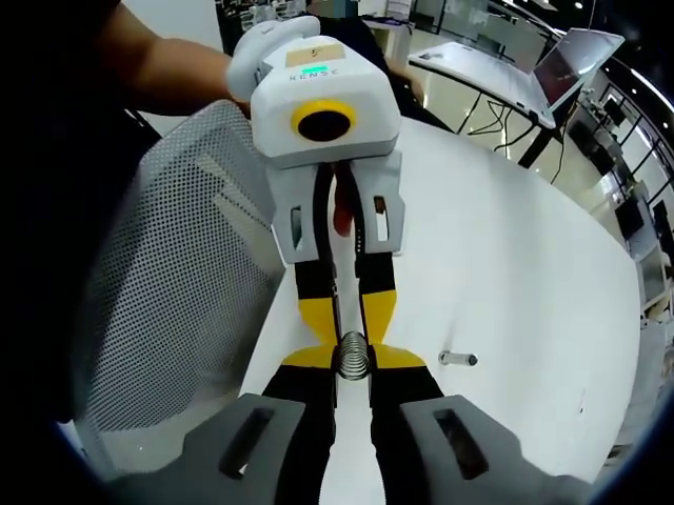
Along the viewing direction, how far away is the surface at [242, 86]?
That's 0.078 meters.
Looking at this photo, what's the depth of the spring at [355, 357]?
Estimated at 0.106 meters.
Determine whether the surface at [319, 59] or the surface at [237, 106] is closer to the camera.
I'd say the surface at [319, 59].
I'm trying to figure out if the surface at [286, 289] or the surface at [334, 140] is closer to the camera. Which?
The surface at [334, 140] is in front.
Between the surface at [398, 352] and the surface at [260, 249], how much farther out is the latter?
Close to 0.152 meters.
